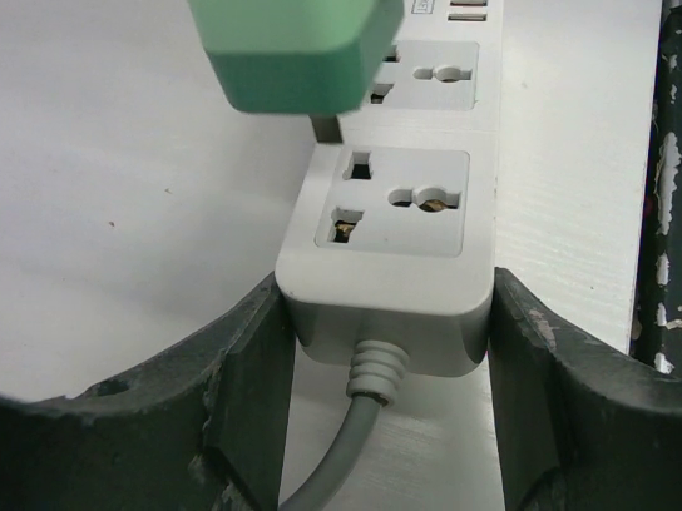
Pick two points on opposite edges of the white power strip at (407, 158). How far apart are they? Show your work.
True span ≈ 4.7 cm
Opposite edges: (315, 149), (496, 168)
Span in the image = √((496 - 315)² + (168 - 149)²) = 182 px
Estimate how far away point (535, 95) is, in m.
0.218
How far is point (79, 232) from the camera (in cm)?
17.8
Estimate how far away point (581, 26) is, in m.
0.241
